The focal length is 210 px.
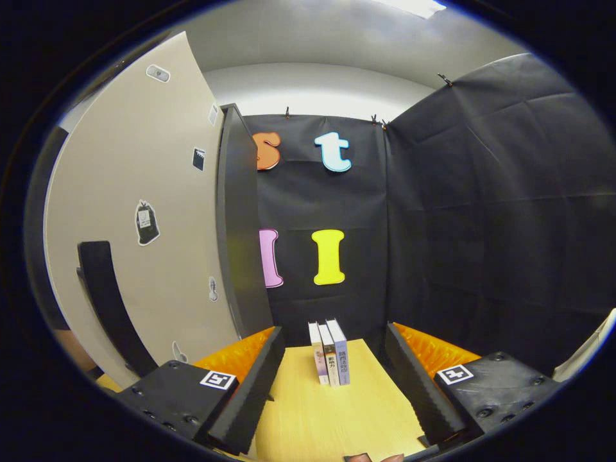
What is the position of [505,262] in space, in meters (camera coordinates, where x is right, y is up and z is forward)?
(0.550, -0.099, 0.375)

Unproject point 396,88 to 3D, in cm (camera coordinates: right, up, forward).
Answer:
(62.2, 123.7, 110.0)

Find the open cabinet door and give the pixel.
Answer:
(131, 244)

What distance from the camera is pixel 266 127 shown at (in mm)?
920

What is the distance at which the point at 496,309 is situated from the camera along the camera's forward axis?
0.37 m

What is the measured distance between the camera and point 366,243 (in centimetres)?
95.4

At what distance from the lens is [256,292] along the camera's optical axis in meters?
0.52

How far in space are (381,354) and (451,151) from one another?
1213 mm

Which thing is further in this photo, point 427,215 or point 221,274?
point 427,215

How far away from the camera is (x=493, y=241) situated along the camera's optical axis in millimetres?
426

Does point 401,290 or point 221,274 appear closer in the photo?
point 221,274

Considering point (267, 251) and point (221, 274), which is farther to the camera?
point (267, 251)

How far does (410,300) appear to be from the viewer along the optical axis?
791mm

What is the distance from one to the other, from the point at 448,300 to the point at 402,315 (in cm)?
30.6

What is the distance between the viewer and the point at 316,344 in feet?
1.55

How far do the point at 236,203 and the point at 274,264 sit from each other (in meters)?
0.51

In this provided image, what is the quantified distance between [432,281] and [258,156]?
974mm

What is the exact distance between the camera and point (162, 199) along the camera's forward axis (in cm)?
20.0

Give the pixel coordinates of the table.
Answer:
(330, 423)
